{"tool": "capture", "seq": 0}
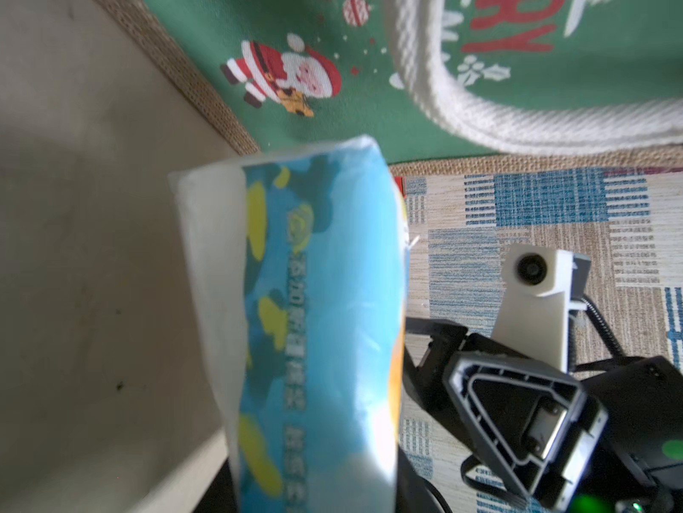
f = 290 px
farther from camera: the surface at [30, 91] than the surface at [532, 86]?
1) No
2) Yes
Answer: 1
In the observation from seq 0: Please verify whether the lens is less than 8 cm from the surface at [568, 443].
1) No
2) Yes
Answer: 1
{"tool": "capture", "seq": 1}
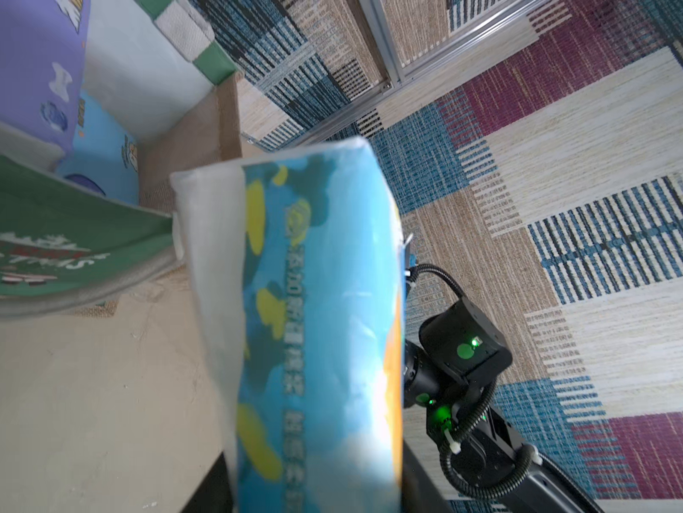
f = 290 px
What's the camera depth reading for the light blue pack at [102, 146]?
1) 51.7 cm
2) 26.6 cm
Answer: 2
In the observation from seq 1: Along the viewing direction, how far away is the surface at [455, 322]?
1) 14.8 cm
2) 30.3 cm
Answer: 2
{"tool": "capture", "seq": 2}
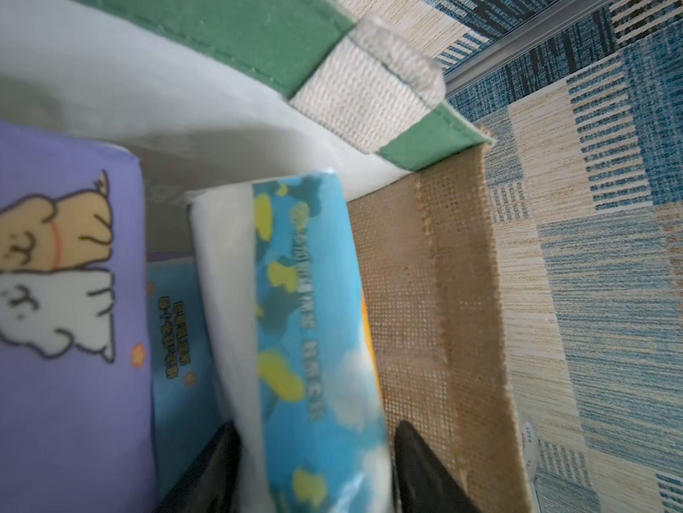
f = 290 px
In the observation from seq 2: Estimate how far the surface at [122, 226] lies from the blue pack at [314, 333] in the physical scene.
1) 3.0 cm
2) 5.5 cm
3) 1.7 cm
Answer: 2
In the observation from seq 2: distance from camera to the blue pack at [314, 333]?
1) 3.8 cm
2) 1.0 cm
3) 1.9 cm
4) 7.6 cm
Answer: 4
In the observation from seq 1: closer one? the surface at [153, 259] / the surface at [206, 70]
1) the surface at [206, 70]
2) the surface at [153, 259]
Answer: 2
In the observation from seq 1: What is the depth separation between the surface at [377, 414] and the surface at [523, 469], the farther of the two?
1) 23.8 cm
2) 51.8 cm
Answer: 1
